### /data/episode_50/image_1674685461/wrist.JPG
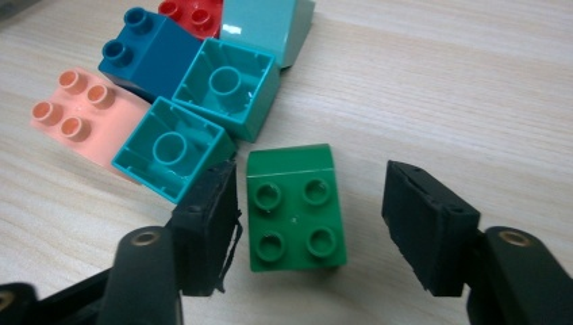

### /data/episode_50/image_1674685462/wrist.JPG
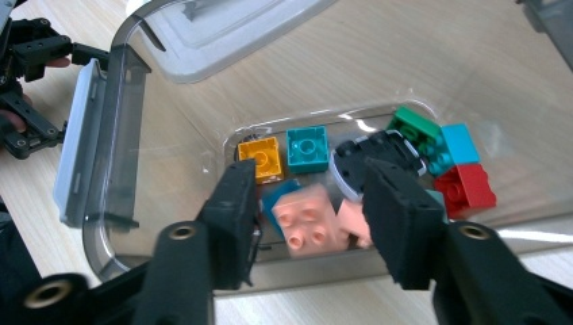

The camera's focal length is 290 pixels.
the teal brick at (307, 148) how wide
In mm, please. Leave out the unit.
32
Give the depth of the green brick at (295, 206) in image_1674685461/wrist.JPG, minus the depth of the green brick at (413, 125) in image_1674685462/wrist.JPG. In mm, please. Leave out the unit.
-105
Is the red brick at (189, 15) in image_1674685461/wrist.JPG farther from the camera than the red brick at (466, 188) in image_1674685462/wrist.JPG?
Nope
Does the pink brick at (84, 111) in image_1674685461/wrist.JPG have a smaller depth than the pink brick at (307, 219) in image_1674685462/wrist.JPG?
Yep
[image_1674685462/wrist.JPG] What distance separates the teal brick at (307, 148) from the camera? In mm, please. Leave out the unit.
241
